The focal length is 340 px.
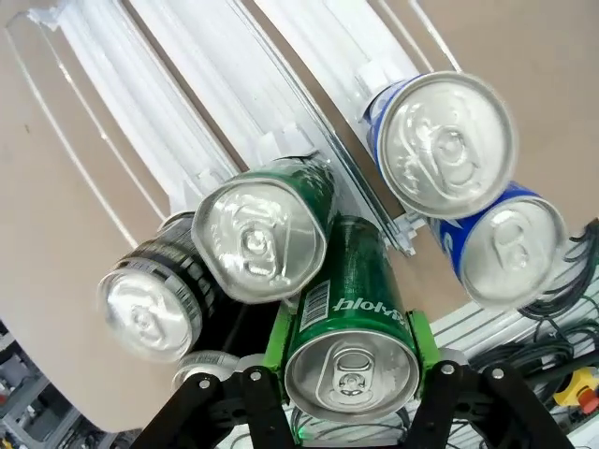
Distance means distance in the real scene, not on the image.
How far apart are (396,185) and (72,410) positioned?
2.38 meters

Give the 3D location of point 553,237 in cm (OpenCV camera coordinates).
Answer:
(10.4, -0.1, 11.5)

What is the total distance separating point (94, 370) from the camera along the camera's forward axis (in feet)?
1.33

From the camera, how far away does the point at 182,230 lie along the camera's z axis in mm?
179

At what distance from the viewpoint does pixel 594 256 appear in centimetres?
38.2

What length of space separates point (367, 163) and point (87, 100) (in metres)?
0.26

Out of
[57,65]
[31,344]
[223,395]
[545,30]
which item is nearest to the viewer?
[223,395]

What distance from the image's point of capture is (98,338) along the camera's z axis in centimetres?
37.3

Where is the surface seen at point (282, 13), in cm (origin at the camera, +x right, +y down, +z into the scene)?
(-1.6, -16.2, 20.5)

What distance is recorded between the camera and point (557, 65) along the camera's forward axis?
193 mm

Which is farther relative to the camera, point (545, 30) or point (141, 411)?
point (141, 411)

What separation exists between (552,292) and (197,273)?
507mm

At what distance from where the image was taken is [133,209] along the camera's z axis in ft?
0.95

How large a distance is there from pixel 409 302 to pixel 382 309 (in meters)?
0.19

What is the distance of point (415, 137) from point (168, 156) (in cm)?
21.7

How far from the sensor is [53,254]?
1.081 feet

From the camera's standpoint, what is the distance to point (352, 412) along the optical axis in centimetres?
11.9

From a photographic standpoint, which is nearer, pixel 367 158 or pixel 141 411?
pixel 367 158

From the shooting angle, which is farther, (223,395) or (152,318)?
(152,318)

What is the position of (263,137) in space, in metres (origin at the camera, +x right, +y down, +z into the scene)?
(-0.030, -0.076, 0.241)

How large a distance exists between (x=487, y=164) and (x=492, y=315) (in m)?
0.44

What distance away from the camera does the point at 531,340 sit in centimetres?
45.9

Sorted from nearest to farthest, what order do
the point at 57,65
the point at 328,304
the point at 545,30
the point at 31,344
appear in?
the point at 328,304 → the point at 545,30 → the point at 57,65 → the point at 31,344
